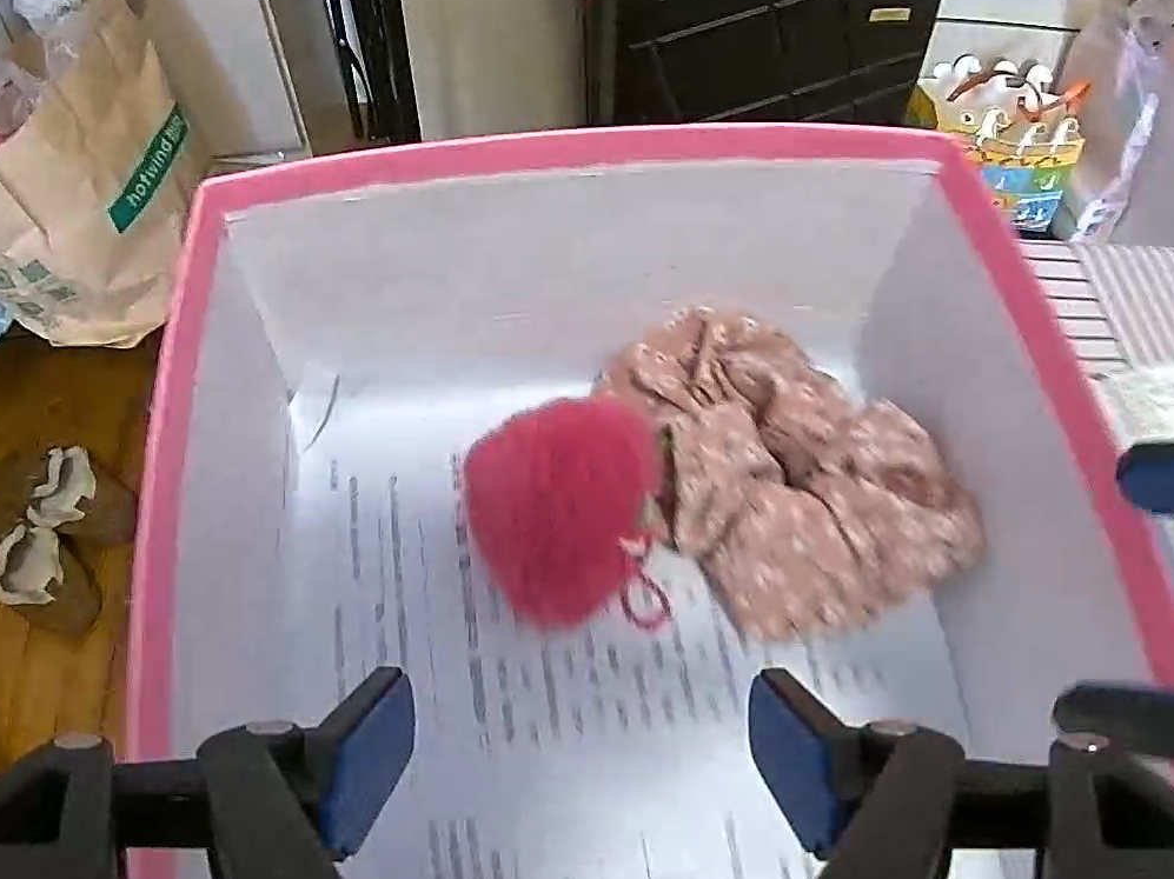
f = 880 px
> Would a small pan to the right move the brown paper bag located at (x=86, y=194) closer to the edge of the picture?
yes
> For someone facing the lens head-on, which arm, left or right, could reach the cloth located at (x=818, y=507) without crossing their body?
left
